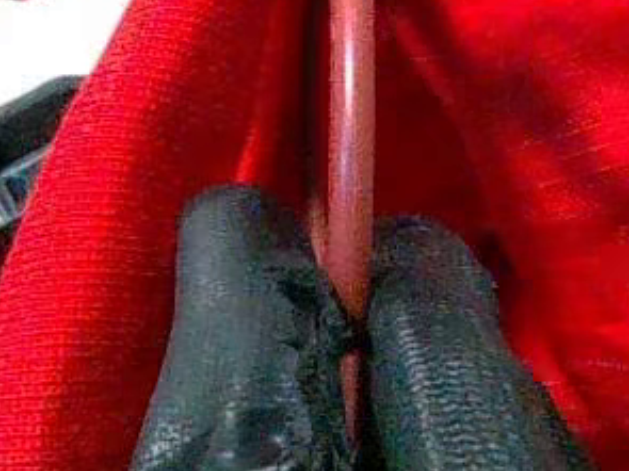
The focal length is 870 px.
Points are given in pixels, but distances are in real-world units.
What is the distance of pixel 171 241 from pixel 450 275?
0.120ft

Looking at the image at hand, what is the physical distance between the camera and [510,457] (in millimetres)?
61

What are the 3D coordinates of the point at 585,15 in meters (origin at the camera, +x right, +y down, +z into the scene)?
(0.037, -0.030, 0.117)

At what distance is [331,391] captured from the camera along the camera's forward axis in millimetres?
65

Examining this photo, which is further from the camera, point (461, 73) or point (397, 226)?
point (461, 73)

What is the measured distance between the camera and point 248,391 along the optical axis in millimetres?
62

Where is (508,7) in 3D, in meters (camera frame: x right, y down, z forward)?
(0.026, -0.031, 0.115)

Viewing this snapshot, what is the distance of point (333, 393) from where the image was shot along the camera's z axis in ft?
0.214

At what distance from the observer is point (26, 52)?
0.604 metres

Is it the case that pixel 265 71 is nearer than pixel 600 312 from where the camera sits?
Yes

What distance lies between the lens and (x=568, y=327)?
0.139 metres

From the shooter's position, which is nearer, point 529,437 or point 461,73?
point 529,437

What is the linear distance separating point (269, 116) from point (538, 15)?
0.127 feet

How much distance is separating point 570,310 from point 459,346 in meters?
0.074

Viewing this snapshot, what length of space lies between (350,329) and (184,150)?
34mm

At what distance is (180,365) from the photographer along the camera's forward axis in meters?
0.068

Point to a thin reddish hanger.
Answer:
(348,73)

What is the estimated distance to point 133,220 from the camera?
0.097 metres
